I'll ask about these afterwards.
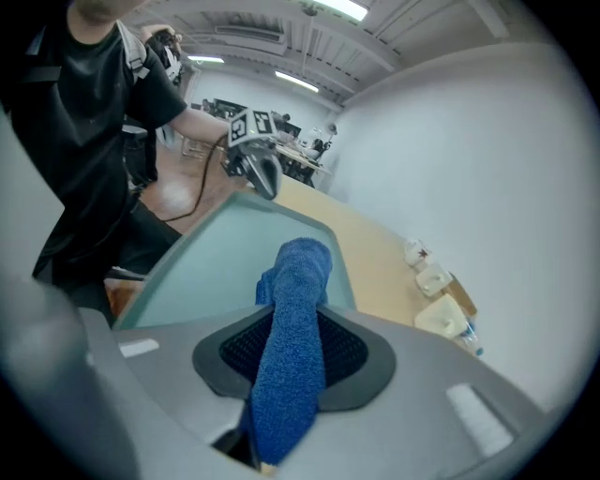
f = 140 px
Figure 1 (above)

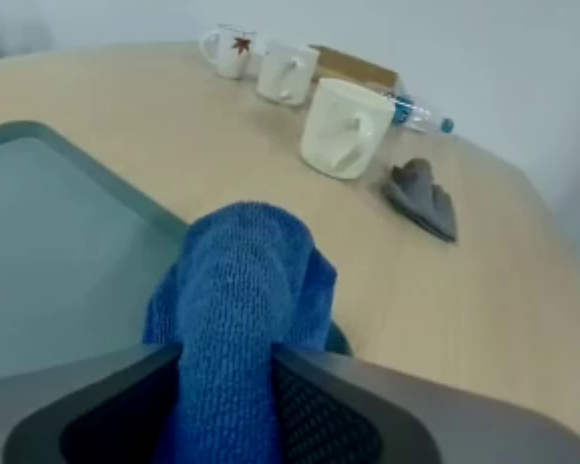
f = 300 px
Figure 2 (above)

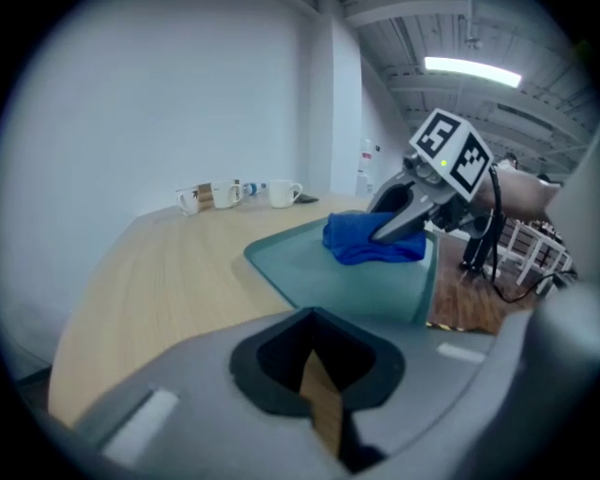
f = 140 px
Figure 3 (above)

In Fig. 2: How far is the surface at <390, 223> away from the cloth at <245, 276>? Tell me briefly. Around 21.1cm.
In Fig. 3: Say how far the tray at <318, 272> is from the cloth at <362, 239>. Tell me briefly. About 7.7cm, straight-line.
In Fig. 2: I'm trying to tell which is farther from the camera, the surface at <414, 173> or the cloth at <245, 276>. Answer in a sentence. The surface at <414, 173> is more distant.
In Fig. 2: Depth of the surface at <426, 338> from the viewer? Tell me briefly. 19.7cm.
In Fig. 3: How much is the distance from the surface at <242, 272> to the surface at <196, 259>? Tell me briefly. About 9.5cm apart.
